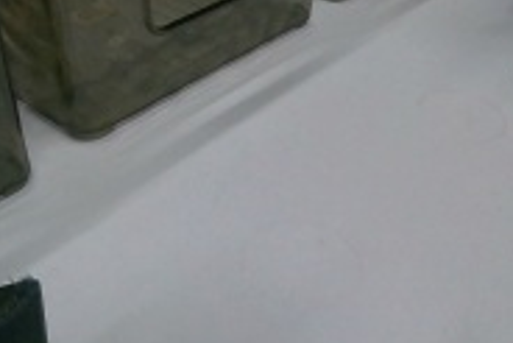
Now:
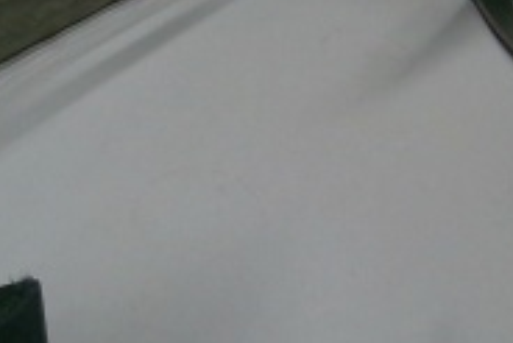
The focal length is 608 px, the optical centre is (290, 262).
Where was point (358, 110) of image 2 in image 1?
[451, 169]
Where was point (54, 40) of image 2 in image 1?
[174, 95]
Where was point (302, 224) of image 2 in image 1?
[395, 278]
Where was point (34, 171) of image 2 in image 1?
[154, 215]
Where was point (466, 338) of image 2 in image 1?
out of view
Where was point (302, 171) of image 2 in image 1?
[396, 227]
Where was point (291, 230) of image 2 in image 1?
[384, 283]
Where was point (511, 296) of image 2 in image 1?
out of view
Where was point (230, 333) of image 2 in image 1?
out of view
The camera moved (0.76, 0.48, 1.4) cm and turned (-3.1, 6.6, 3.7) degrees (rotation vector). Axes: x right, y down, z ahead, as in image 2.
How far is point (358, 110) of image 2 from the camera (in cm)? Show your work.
Same point in image 1: (451, 169)
Lens distortion: small
Without the rotation = (451, 169) rotated by (3.1, -6.6, -3.7) degrees = (372, 130)
Shift in y = 130 - 110 = 20 px
Pixels from centre = 130 - 262 = -132 px
Depth = (focal length · move down - pixels from centre · move ahead) / shift = (608 · 0.48 - (-132) · 1.4) / 20 = (291.84 - (-184.8)) / 20 = 476.64 / 20 = 23.8 cm
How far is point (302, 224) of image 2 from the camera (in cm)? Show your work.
Same point in image 1: (395, 278)
Lens distortion: small
Without the rotation = (395, 278) rotated by (3.1, -6.6, -3.7) degrees = (324, 241)
Shift in x = 324 - 302 = 22 px
Pixels from centre = 324 - 290 = 34 px
Depth = (focal length · move right - pixels from centre · move ahead) / shift = (608 · 0.76 - 34 · 1.4) / 22 = (462.08 - 47.6) / 22 = 414.48 / 22 = 18.8 cm
